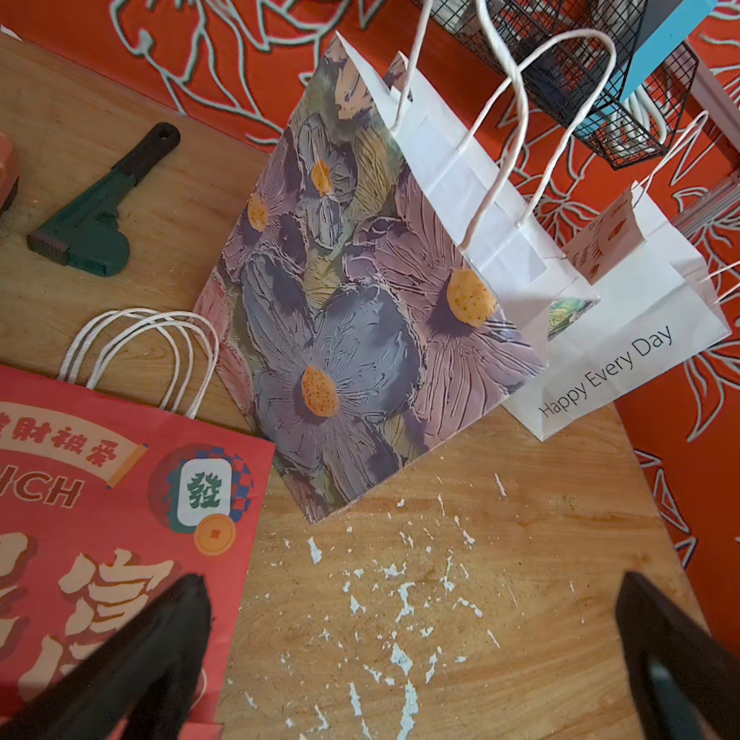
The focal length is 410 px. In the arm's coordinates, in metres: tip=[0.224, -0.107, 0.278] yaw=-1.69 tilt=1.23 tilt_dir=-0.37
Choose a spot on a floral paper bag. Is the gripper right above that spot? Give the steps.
Floral paper bag: at (355, 307)
Where the gripper would land: (178, 672)
Gap right in the image ~ 0.014 m
Gap up in the image ~ 0.163 m
Image right, in the arm's axes = (cos(yaw), sin(yaw)) = (cos(-1.69), sin(-1.69)) = (-0.119, -0.993)
Image up, in the arm's axes = (-sin(yaw), cos(yaw)) = (0.993, -0.119)
Move = gap right * image right + gap up * image up = 0.014 * (-0.119, -0.993) + 0.163 * (0.993, -0.119) = (0.160, -0.033) m
New position = tip + move = (0.224, -0.107) + (0.160, -0.033) = (0.384, -0.140) m
Distance to move = sqrt(0.160**2 + (-0.033)**2) = 0.163 m
Lined up (within 0.02 m)? 0.163 >= 0.02, so no
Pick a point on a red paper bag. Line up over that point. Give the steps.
Red paper bag: at (22, 512)
Where the gripper would land: (178, 672)
Gap right in the image ~ -0.115 m
Gap up in the image ~ 0.070 m
Image right, in the arm's axes = (cos(yaw), sin(yaw)) = (cos(-1.69), sin(-1.69)) = (-0.119, -0.993)
Image up, in the arm's axes = (-sin(yaw), cos(yaw)) = (0.993, -0.119)
Move = gap right * image right + gap up * image up = -0.115 * (-0.119, -0.993) + 0.070 * (0.993, -0.119) = (0.083, 0.106) m
New position = tip + move = (0.224, -0.107) + (0.083, 0.106) = (0.307, -0.001) m
Distance to move = sqrt(0.083**2 + 0.106**2) = 0.135 m
Already lined up (within 0.02 m)? 0.135 >= 0.02, so no
